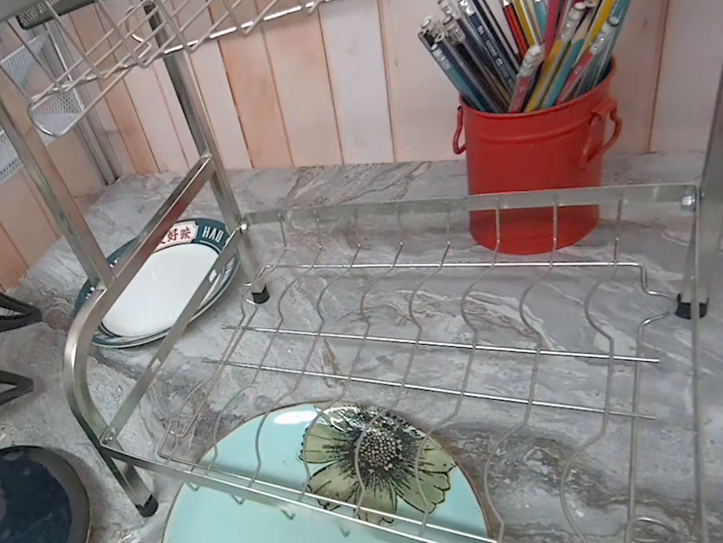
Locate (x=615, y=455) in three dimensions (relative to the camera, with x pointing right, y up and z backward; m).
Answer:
(0.137, -0.102, -0.378)

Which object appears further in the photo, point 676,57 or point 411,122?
point 411,122

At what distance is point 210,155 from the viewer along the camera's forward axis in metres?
0.452

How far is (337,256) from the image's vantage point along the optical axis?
1.891 feet

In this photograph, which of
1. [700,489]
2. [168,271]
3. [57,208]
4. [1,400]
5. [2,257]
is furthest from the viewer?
[2,257]

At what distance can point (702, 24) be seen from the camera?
0.558m

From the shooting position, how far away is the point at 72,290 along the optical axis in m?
0.635

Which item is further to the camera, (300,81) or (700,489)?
(300,81)

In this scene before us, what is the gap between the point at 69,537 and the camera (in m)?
0.349

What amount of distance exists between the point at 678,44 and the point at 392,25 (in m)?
0.228

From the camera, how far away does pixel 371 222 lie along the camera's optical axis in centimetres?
60.6

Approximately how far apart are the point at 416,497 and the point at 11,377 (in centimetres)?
39.7

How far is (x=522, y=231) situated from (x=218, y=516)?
31.8 cm

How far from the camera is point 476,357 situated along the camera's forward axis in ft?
1.471

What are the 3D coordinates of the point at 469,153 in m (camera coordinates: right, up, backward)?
(0.074, 0.084, -0.504)

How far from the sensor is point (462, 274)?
20.46 inches

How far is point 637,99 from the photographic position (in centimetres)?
59.7

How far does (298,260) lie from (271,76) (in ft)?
0.825

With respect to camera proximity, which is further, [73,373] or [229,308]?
[229,308]

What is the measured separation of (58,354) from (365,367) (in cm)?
33.8

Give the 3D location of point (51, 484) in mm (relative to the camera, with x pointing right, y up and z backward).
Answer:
(-248, -163, -389)

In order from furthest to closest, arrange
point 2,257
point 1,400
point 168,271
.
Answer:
point 2,257 > point 168,271 > point 1,400

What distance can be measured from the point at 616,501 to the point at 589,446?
1.37 inches
